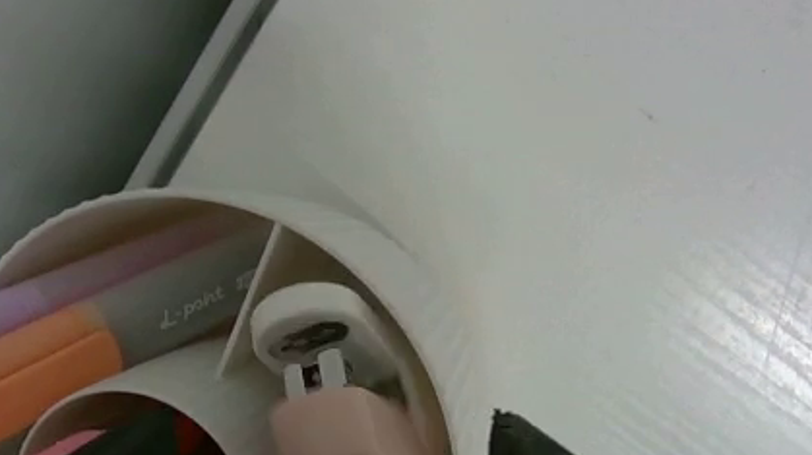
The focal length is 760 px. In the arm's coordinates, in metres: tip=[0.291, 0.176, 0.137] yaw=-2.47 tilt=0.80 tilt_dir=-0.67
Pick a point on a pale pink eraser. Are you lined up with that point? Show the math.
Pale pink eraser: pixel (347, 444)
Spot straight below the gripper: (360, 398)
Gap right in the image ≈ -0.004 m
Gap up in the image ≈ -0.011 m
Image right, in the arm's axes = (cos(yaw), sin(yaw)) = (cos(-2.47), sin(-2.47)) = (-0.783, -0.622)
Image up, in the arm's axes = (-sin(yaw), cos(yaw)) = (0.622, -0.783)
Move = gap right × image right + gap up × image up = -0.004 × (-0.783, -0.622) + (-0.011) × (0.622, -0.783) = (-0.004, 0.011) m
New position = tip + move = (0.291, 0.176) + (-0.004, 0.011) = (0.287, 0.187) m
Length of the move = √((-0.004)² + 0.011²) = 0.012 m
Lined up (within 0.02 m)? 0.012 < 0.02, so yes
